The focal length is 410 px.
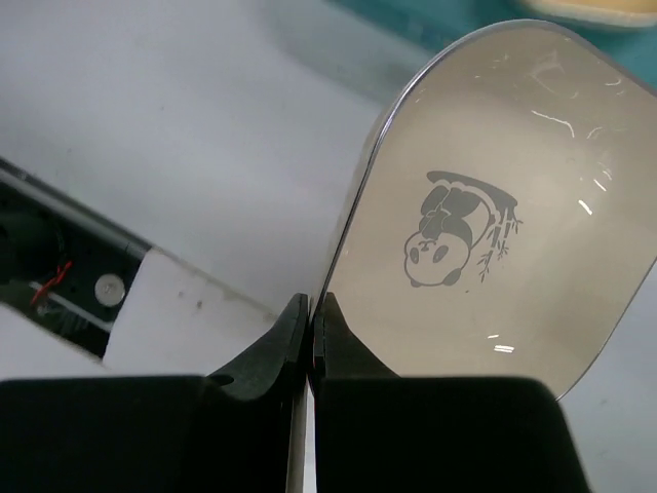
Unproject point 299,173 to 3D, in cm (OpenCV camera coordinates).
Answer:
(-2.7, -6.6, 35.4)

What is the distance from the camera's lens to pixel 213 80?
14.11 inches

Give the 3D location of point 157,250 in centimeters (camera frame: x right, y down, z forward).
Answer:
(-16.1, 0.1, 37.7)

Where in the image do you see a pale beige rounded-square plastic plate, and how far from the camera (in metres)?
[493, 204], 0.180 metres

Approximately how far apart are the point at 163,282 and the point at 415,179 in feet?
0.950

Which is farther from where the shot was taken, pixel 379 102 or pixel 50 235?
pixel 50 235

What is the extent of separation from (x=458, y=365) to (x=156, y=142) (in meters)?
0.321

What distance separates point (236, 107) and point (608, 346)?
0.373 metres

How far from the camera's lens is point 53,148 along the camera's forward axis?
1.262ft

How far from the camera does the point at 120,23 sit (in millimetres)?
367

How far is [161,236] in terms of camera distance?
0.376 metres

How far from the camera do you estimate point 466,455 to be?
2.9cm

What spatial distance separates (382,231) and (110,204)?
12.41 inches

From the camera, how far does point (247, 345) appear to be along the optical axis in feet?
1.204

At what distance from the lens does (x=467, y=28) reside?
1.065ft

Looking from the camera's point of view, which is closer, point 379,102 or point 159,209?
point 379,102

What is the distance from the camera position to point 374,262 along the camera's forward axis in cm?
17.0

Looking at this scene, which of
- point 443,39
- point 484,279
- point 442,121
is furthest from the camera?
point 443,39
